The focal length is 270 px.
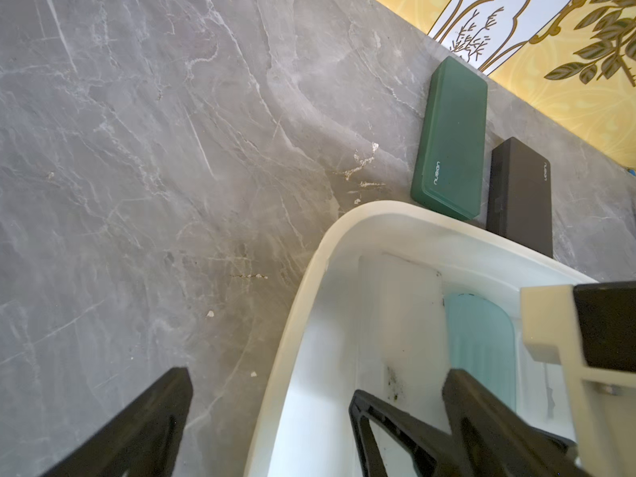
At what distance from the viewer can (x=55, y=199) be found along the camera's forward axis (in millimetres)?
175

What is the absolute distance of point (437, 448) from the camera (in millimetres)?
107

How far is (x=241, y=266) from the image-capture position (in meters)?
0.206

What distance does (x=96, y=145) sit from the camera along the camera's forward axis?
0.192 metres

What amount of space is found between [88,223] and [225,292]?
0.331ft

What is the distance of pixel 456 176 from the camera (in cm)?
28.6

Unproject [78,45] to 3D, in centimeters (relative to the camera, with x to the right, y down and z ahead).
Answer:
(-19.0, -14.3, 20.6)

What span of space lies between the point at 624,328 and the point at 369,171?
0.683 feet

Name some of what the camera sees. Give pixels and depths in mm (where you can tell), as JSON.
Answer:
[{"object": "black case", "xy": [519, 194], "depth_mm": 314}, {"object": "dark green case", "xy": [449, 139], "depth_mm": 298}, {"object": "frosted white pencil case", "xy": [399, 310]}]

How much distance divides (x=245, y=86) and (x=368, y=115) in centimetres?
13.4

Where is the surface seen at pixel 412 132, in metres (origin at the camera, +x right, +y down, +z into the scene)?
(0.110, -0.116, 0.315)

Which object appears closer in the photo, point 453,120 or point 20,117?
point 20,117

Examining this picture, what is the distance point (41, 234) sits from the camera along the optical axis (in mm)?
168

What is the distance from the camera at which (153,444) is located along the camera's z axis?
80 mm

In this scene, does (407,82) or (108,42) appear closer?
(108,42)

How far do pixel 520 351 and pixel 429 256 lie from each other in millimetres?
149

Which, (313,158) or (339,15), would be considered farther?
(339,15)

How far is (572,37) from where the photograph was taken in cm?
36.8
